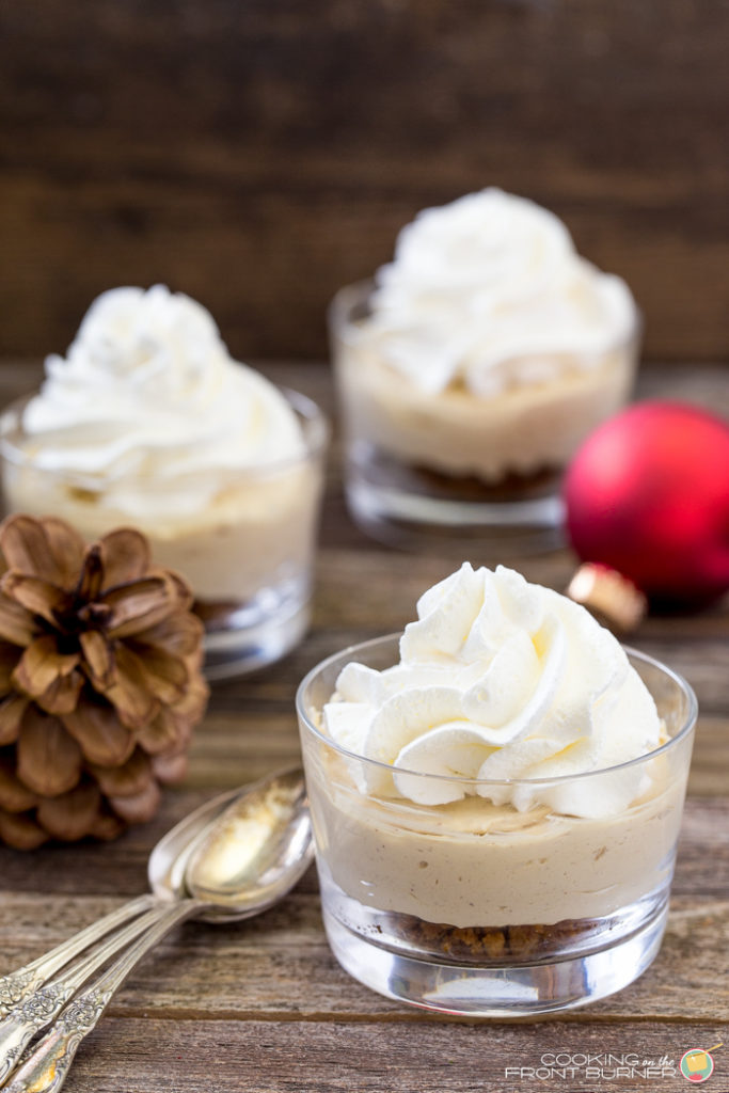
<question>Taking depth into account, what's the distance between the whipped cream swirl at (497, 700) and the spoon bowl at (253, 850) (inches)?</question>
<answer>3.3 inches</answer>
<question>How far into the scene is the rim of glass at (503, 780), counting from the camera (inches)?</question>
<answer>15.2 inches</answer>
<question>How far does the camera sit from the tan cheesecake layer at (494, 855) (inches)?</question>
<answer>15.2 inches</answer>
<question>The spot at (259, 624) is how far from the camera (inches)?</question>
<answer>21.9 inches</answer>
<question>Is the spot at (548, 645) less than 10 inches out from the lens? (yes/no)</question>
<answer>no</answer>
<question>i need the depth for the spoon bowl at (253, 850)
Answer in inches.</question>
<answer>17.6 inches</answer>
